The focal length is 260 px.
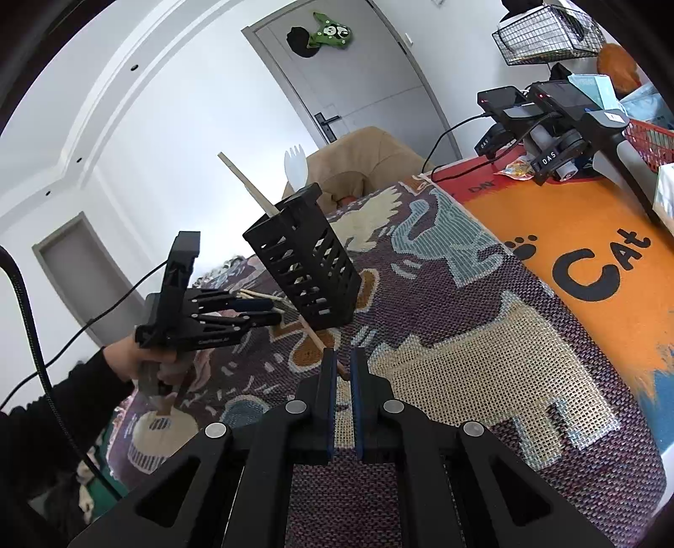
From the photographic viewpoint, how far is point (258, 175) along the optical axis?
169.3cm

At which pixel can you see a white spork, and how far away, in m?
(295,167), 0.237 m

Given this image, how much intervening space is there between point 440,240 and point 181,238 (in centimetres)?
28.1

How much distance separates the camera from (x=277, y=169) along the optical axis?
65.76 inches

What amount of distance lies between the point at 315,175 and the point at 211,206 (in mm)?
1447

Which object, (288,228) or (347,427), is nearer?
(347,427)

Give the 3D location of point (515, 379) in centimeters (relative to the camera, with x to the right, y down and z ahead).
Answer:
(10.0, 5.1, 11.8)

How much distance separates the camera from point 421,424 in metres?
0.067

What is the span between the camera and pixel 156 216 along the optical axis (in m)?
1.882

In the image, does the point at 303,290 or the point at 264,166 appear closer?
the point at 303,290

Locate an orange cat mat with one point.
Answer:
(581, 235)

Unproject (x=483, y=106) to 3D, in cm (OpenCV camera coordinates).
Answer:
(24.1, -31.0, 30.7)

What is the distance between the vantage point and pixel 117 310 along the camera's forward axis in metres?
2.010

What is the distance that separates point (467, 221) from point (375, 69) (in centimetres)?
165.5

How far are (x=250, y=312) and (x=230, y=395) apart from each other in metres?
0.103

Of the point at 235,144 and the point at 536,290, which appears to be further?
the point at 235,144

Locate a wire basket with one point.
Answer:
(547,33)

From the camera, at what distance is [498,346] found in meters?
0.140

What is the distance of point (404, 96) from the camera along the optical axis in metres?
1.315

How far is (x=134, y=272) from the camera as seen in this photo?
225.7cm
